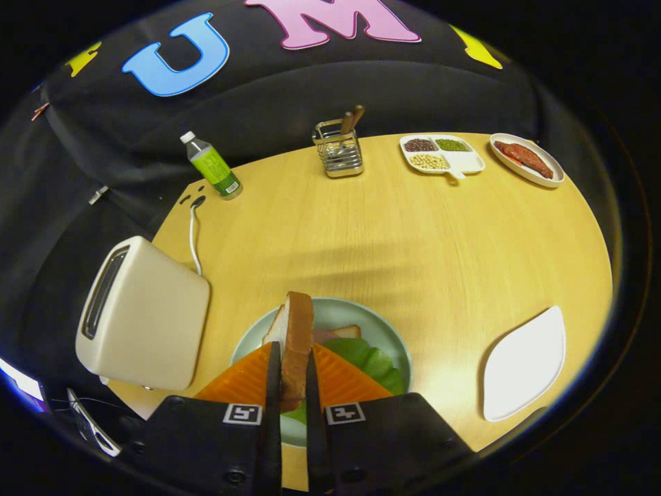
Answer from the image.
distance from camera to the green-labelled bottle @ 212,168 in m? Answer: ~0.421 meters
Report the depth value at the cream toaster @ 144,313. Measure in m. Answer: ~0.173 meters
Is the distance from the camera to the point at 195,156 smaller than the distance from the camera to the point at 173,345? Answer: Nope
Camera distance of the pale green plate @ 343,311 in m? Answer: ~0.233 meters
